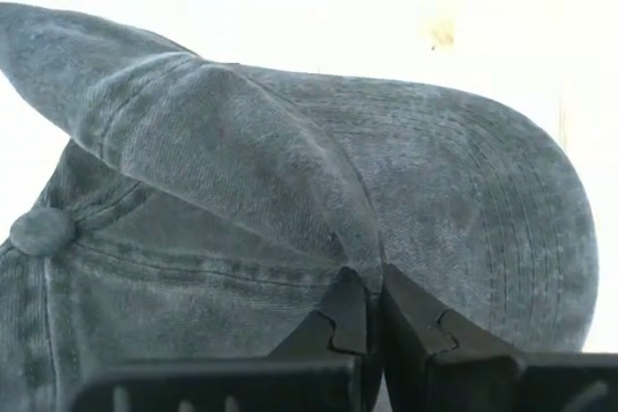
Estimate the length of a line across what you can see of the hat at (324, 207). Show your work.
Real span ≈ 17.7 cm
Edge pixels: (32, 207), (588, 207)
Apparent span = 588 - 32 = 556 px
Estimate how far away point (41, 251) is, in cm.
11.2
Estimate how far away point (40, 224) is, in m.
0.112
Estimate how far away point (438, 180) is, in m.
0.115
